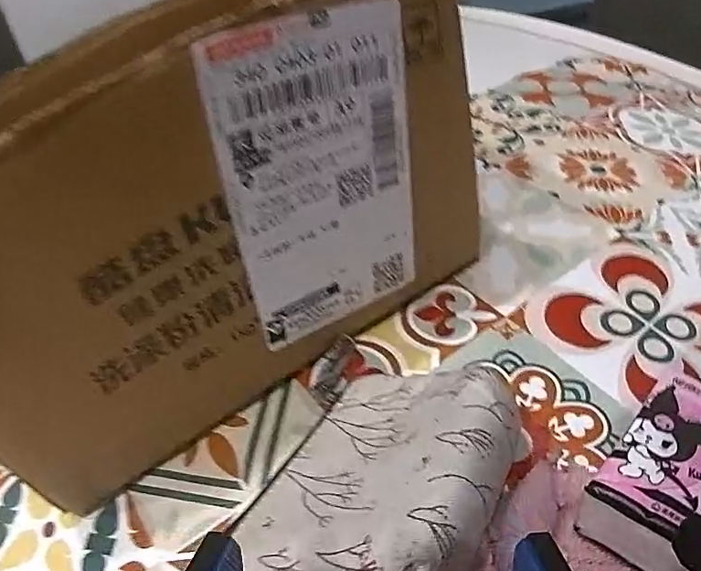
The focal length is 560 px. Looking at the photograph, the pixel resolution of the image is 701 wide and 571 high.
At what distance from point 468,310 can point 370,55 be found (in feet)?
0.412

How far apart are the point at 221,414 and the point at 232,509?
4.2cm

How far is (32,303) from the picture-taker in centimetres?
15.7

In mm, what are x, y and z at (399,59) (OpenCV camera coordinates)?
(16, -82, 190)

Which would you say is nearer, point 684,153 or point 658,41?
point 684,153

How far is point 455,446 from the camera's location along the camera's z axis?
15.1cm

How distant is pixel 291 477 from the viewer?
183mm

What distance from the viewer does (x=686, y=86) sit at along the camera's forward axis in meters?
0.406

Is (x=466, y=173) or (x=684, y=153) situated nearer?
(x=466, y=173)

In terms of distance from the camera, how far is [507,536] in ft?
0.494

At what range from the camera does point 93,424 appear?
0.191m

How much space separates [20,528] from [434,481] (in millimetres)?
202

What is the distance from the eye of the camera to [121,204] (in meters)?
0.160

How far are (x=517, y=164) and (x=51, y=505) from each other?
32.4 cm

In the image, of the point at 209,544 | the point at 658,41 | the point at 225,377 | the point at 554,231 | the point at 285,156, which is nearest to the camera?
the point at 209,544

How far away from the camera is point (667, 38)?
49.0 cm

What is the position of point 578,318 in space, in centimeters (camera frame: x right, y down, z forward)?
(10.2, 1.2, 23.8)

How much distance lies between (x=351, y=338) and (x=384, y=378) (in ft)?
0.114

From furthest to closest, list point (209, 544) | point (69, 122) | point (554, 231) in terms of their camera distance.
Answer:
point (554, 231) > point (69, 122) > point (209, 544)

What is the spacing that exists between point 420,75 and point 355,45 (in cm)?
3.2

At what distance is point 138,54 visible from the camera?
0.265 metres

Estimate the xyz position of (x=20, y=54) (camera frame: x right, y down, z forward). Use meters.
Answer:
(-0.758, -0.578, 1.075)
